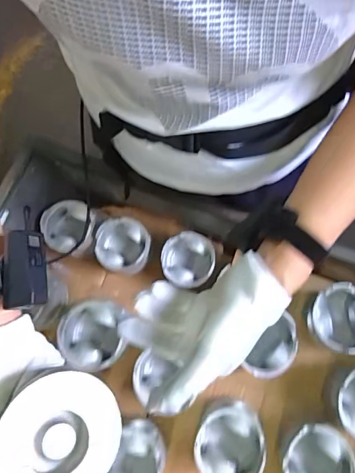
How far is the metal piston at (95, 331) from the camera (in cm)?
59.5
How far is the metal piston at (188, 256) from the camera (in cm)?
72.4
